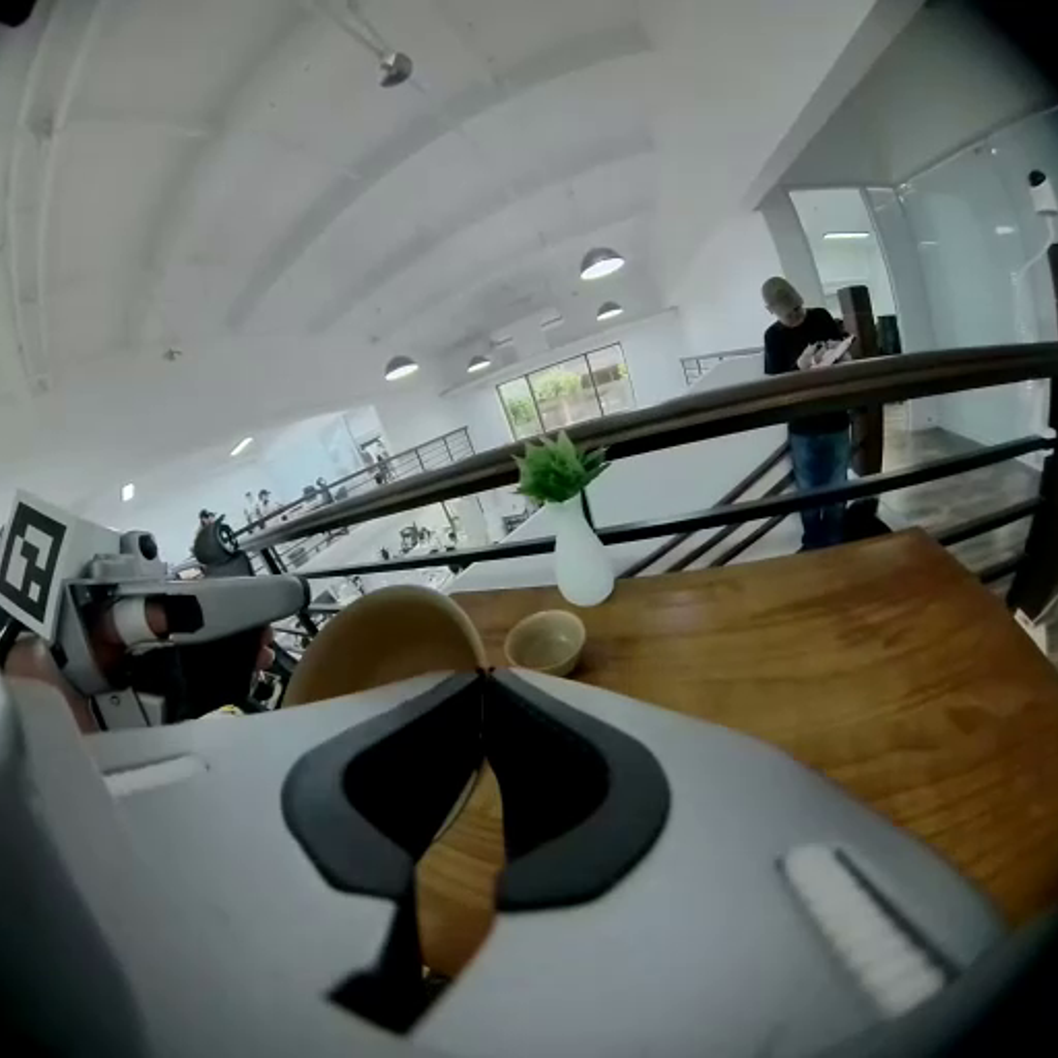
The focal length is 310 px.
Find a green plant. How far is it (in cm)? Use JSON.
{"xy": [558, 468], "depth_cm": 47.7}
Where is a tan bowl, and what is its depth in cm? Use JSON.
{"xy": [548, 641], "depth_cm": 49.1}
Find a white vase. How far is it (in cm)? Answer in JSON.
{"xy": [585, 579], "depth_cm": 53.8}
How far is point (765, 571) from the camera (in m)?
0.444
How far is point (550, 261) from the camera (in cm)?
468.6
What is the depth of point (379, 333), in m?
5.315
